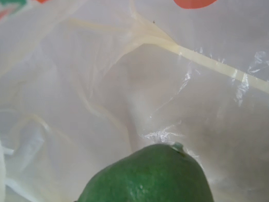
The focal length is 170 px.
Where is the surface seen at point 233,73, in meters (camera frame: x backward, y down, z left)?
(-0.192, -0.028, -0.111)

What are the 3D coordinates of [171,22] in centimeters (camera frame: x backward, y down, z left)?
(-23.3, -9.6, -4.9)

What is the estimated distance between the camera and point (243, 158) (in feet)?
0.560

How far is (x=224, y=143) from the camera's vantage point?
179 mm

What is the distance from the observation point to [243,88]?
18.5 centimetres

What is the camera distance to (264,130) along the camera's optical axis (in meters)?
0.170

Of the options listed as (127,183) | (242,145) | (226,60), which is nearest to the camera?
(127,183)

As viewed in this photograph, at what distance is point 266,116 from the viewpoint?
17.2 cm

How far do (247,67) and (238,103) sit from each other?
0.130 ft

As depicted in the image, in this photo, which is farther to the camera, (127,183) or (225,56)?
(225,56)

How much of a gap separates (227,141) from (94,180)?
159 millimetres

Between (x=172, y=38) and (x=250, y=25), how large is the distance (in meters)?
0.088

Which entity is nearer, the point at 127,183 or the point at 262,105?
the point at 127,183

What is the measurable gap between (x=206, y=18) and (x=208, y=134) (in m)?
0.134

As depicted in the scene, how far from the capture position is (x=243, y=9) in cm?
20.4

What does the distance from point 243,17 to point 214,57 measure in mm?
55

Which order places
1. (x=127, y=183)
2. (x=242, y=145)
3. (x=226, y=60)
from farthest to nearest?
(x=226, y=60) → (x=242, y=145) → (x=127, y=183)

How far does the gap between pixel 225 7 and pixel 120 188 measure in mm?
233

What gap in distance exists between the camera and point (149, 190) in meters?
0.059

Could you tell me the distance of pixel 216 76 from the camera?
198mm

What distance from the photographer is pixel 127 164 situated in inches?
2.73

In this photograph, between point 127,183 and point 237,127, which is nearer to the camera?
point 127,183

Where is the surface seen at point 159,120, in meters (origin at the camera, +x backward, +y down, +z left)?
(-0.208, 0.022, -0.031)
